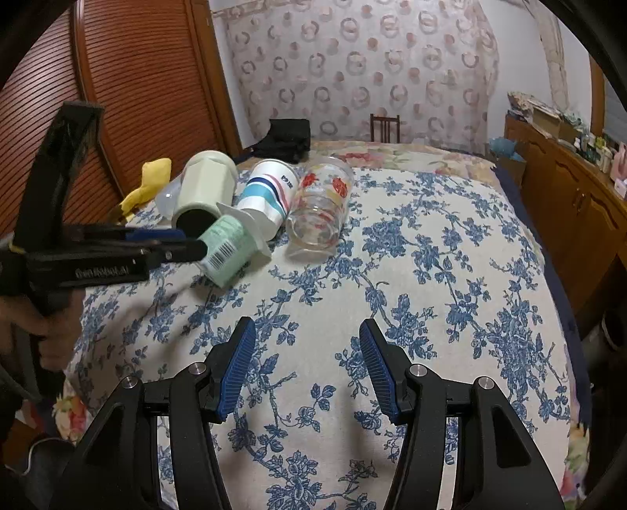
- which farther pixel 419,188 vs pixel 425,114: Pixel 425,114
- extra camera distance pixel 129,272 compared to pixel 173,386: 4.3 cm
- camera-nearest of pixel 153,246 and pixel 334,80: Pixel 153,246
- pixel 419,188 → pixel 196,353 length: 34.0 cm
